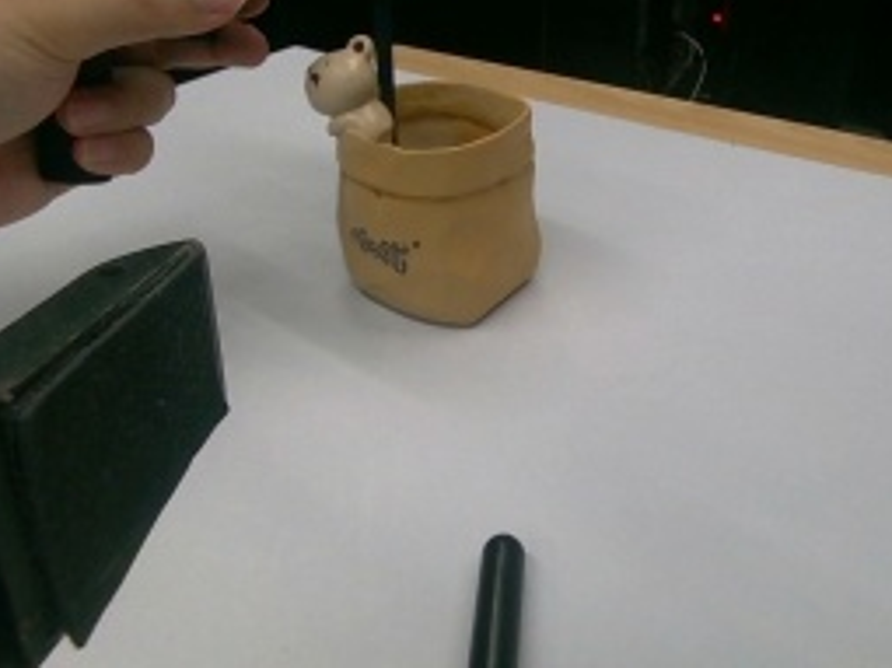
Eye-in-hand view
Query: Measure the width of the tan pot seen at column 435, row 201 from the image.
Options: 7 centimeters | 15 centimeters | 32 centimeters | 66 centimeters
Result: 7 centimeters
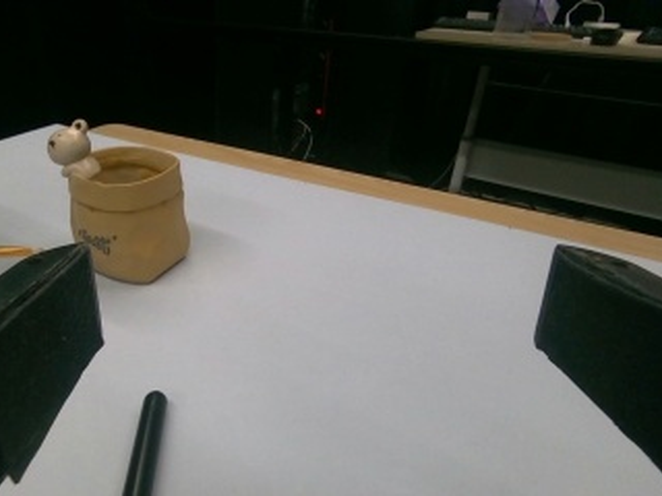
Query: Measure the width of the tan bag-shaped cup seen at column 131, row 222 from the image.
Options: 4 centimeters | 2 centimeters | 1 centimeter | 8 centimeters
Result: 8 centimeters
